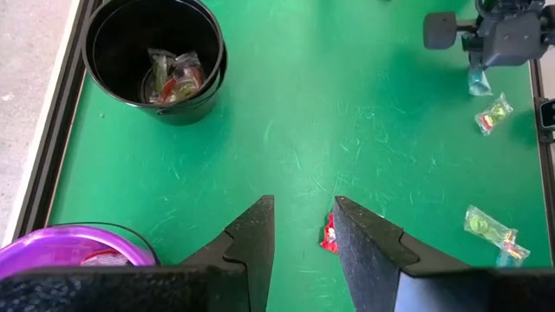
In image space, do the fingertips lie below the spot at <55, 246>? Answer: No.
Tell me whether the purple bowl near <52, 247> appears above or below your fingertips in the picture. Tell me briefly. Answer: The purple bowl near <52, 247> appears below the fingertips in the picture.
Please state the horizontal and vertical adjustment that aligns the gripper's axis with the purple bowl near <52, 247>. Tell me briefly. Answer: It's 22.0 centimeters left and 10.9 centimeters down.
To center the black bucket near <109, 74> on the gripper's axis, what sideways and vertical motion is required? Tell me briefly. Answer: Go 21.2 centimeters left and 3.7 centimeters up.
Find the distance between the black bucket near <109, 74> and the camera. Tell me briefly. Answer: The black bucket near <109, 74> sits 32.8 centimeters from the camera.
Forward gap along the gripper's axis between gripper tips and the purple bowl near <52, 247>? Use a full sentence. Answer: In the gripper's forward direction, the gap from the tips to the purple bowl near <52, 247> measures 11.5 centimeters.
